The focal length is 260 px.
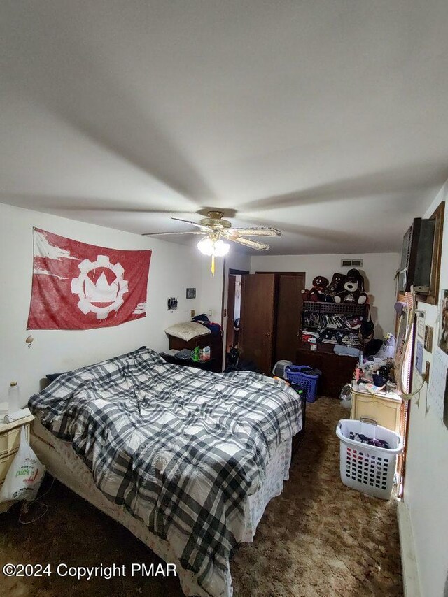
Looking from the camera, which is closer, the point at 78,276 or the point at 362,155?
the point at 362,155

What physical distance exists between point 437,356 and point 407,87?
1181 millimetres

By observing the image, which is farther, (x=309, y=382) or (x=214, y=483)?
(x=309, y=382)

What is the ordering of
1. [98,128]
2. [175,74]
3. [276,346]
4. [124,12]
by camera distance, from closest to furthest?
1. [124,12]
2. [175,74]
3. [98,128]
4. [276,346]

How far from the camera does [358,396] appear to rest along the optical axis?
100 inches

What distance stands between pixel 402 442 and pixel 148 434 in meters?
2.11

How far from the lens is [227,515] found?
1420mm

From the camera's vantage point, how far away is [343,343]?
4.21 meters

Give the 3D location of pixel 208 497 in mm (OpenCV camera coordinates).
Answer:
(-82, 1079, 1423)

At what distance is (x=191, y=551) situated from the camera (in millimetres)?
1337

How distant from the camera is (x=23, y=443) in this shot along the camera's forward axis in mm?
2002

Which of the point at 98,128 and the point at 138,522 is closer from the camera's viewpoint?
the point at 98,128

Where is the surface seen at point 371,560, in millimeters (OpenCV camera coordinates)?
(935, 1667, 1665)

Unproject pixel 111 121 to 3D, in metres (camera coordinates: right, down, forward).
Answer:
(-0.42, -0.66, 0.98)

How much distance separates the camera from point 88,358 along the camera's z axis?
287cm

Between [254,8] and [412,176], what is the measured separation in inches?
47.2

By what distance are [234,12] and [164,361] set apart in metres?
3.17

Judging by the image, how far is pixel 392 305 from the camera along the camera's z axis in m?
4.30

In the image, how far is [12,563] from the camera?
1.60 metres

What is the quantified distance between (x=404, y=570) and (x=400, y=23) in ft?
8.01

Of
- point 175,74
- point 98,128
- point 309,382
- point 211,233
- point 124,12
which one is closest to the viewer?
point 124,12

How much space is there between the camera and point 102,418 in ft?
6.34

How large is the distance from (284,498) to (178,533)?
1122 mm
